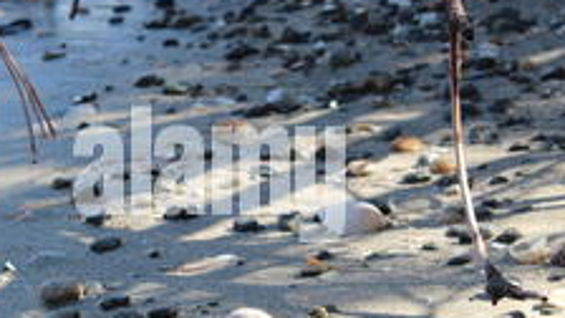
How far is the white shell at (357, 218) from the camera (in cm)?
335.4
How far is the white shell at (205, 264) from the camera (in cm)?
323.6
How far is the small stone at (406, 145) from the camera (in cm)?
387.9
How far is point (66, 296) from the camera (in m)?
3.103
